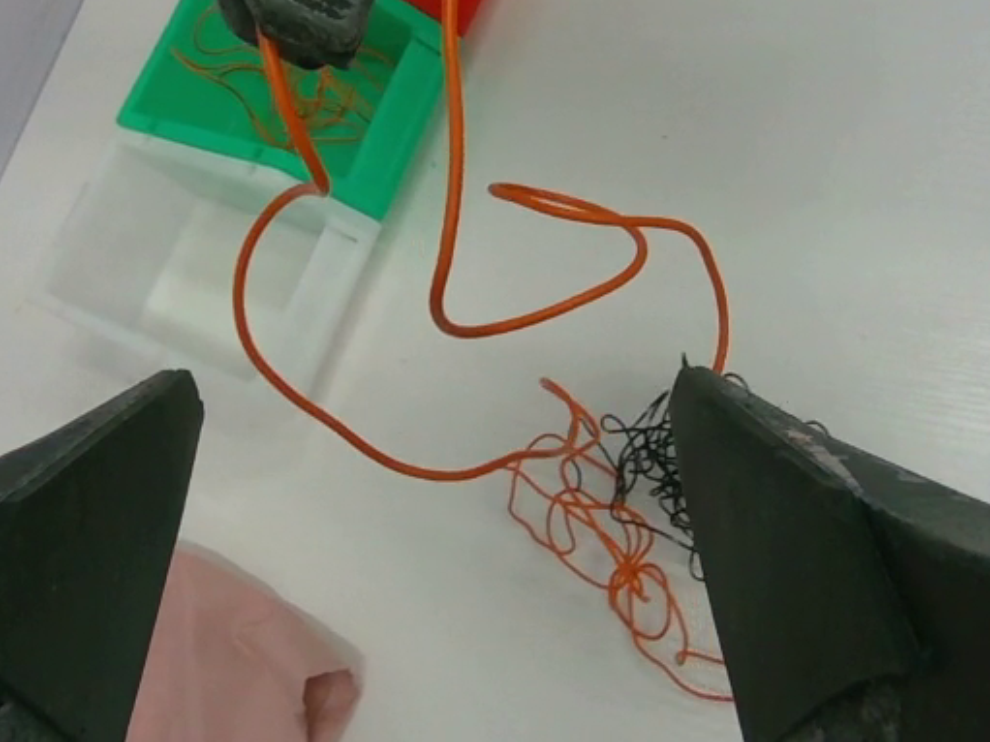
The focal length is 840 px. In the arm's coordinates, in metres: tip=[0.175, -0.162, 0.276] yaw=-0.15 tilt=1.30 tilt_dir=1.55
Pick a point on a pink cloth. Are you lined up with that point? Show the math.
Pink cloth: pixel (250, 679)
Going straight down, the gripper lands at: (696, 525)
Offset right in the image ≈ -0.224 m
Offset up in the image ≈ -0.066 m
Image right, in the arm's axes = (cos(yaw), sin(yaw)) = (cos(-0.15), sin(-0.15)) = (0.989, -0.149)
Image up, in the arm's axes = (-sin(yaw), cos(yaw)) = (0.149, 0.989)
Move = offset right · image right + offset up · image up = -0.224 · (0.989, -0.149) + (-0.066) · (0.149, 0.989) = (-0.231, -0.032) m
Target = tip + move = (0.175, -0.162) + (-0.231, -0.032) = (-0.056, -0.194) m
Length of the move = √((-0.231)² + (-0.032)²) = 0.233 m
Lined up (within 0.02 m)? 0.233 ≥ 0.02, so no
